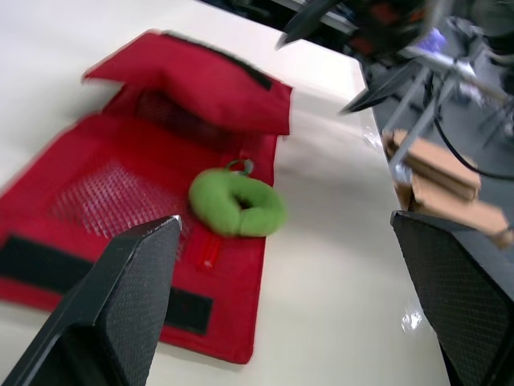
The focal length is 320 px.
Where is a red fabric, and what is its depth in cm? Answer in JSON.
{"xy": [213, 88], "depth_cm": 25.7}
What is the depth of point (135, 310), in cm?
6.7
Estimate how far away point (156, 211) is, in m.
0.211
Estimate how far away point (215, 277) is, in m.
0.195
